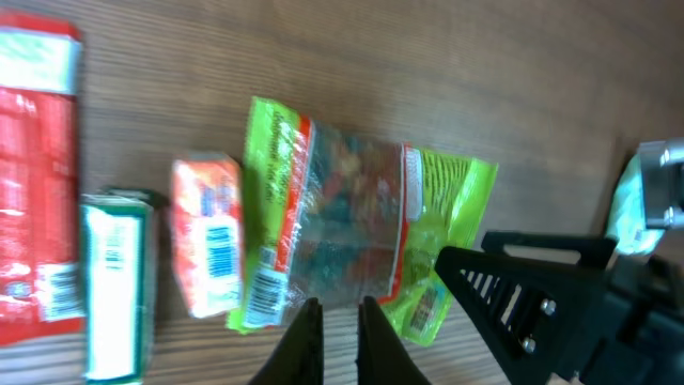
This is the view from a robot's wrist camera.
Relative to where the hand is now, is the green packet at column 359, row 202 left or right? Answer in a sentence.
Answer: To grasp the green packet at column 359, row 202, the jaws have to slide right.
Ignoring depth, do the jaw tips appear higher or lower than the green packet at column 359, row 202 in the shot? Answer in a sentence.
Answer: In the shot, the jaw tips appear lower than the green packet at column 359, row 202.
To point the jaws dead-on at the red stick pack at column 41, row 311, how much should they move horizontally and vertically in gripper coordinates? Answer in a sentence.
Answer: The sideways and vertical offset from the gripper's axis to the red stick pack at column 41, row 311 is 15.0 cm to the left and 5.6 cm down.
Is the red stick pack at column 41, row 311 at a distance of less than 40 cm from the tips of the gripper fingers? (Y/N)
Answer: Y
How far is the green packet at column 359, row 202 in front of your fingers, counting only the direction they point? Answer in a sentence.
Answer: Counting only the direction the gripper points, the green packet at column 359, row 202 is ahead of the jaw tips by 12.2 cm.
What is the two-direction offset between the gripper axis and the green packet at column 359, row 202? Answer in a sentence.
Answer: Aligning the claw with the green packet at column 359, row 202 in the tool frame takes 1.1 cm to the right and 2.8 cm down.
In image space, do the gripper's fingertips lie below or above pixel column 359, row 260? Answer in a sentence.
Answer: The gripper's fingertips appear below pixel column 359, row 260 in the image.
